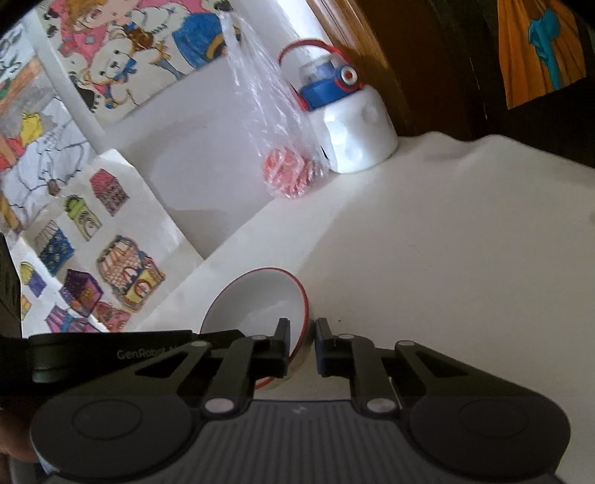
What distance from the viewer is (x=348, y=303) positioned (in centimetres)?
21.4

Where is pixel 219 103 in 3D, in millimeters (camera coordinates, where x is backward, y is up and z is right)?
(-349, 229, -120)

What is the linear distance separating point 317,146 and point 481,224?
226 millimetres

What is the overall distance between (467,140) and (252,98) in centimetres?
45.7

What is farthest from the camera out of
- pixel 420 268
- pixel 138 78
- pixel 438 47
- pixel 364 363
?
pixel 438 47

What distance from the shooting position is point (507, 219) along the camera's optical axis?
0.180 meters

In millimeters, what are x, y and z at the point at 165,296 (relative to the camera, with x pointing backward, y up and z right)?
(-384, -58, -206)

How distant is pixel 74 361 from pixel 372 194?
0.308 meters

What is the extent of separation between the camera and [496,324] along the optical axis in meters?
0.136

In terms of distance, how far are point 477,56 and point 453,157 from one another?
37.5 cm

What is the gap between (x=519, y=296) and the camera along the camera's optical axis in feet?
0.450

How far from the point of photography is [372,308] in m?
0.199

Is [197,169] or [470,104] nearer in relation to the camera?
[197,169]

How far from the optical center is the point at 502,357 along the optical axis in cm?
12.1

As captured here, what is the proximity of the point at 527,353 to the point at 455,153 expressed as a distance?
24.8 cm

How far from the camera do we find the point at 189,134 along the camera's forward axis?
1.127 ft

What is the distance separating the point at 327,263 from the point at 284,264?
0.174 feet

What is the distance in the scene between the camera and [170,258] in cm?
37.5

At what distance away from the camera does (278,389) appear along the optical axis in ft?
0.617

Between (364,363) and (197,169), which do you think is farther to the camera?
(197,169)

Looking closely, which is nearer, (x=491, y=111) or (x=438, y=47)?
(x=438, y=47)

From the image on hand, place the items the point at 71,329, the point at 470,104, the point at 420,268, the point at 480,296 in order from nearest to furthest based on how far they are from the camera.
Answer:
the point at 480,296 → the point at 420,268 → the point at 71,329 → the point at 470,104

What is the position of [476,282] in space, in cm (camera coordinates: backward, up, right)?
(-16.4, -1.7, 12.3)
